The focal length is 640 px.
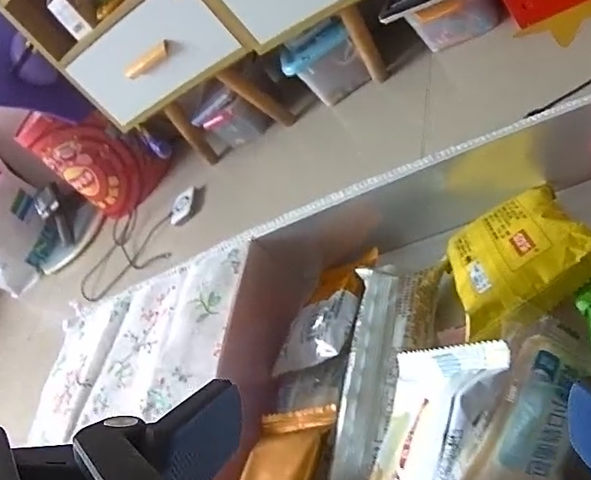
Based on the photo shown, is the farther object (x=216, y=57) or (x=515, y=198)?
(x=216, y=57)

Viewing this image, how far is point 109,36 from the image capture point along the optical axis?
1.157 m

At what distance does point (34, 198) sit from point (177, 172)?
1.775 feet

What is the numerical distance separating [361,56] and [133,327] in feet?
2.627

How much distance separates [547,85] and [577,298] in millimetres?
734

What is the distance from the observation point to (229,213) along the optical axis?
1.232 meters

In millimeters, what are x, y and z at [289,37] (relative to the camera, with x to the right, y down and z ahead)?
(-18, -380, 1164)

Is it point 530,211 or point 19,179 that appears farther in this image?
point 19,179

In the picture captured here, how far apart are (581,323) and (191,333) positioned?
0.271 m

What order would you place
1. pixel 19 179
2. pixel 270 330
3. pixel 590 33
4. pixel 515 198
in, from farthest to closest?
pixel 19 179
pixel 590 33
pixel 270 330
pixel 515 198

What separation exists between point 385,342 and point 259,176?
99.5 centimetres

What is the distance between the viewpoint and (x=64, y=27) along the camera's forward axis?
1217 millimetres

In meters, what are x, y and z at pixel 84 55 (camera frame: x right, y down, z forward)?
(-0.433, -0.363, 1.201)

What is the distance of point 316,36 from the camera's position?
1.141 m

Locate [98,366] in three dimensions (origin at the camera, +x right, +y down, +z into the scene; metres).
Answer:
(-0.157, 0.098, 0.481)

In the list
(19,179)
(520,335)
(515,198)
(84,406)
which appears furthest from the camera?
(19,179)

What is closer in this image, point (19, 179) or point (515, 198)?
point (515, 198)

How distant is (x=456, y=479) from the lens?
0.164 metres

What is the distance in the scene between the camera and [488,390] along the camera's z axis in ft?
0.615

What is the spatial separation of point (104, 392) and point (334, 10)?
792 mm

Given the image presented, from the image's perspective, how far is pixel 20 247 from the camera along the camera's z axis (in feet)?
5.748

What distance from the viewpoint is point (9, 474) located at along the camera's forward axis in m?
0.078

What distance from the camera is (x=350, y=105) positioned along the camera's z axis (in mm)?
1185
